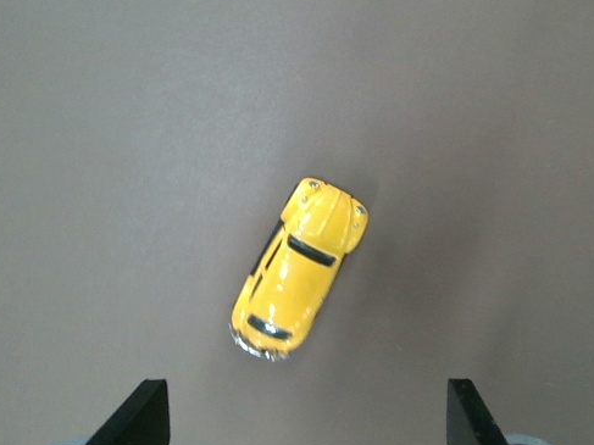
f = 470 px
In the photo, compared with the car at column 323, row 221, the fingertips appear lower.
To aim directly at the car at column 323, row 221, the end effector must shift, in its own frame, up.
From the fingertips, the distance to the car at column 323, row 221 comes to 11.4 cm.
